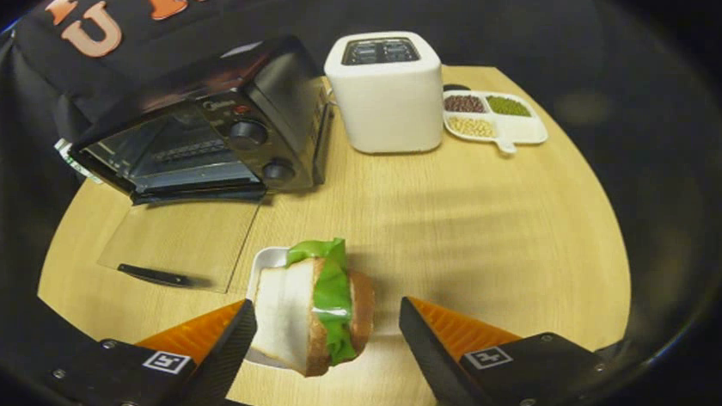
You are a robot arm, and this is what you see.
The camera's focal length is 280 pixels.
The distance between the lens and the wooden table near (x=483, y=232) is 301 mm.
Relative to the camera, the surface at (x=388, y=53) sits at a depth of 291 mm.
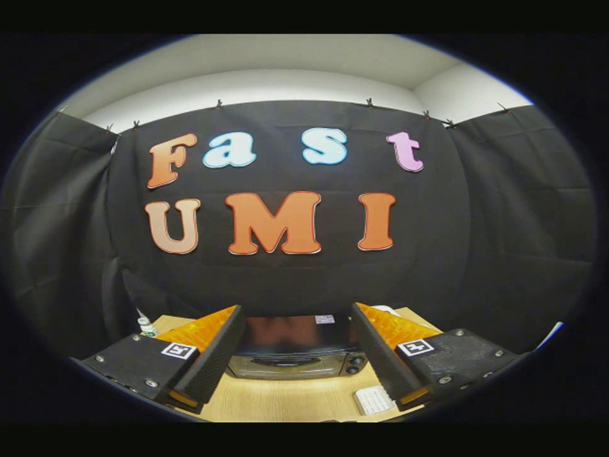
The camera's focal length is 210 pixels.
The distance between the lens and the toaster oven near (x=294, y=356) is 384 mm.
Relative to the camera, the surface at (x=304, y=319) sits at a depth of 568 mm.
